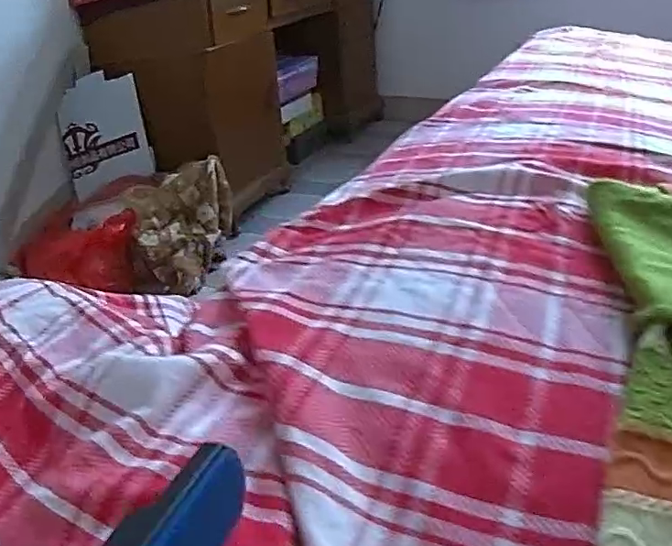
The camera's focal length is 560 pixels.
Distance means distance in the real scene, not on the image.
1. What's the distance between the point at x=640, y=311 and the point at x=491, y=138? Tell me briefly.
approx 0.331 m
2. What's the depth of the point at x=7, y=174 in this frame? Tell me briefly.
1.517 m or so.
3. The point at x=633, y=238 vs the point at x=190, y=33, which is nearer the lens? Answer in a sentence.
I'd say the point at x=633, y=238.
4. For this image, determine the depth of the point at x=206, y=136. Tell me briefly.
Roughly 1.619 m from the viewpoint.
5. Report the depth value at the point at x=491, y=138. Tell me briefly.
Approximately 0.557 m.
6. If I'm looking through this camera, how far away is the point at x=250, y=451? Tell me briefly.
0.246 m.
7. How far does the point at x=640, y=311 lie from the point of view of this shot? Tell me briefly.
0.268 m or so.
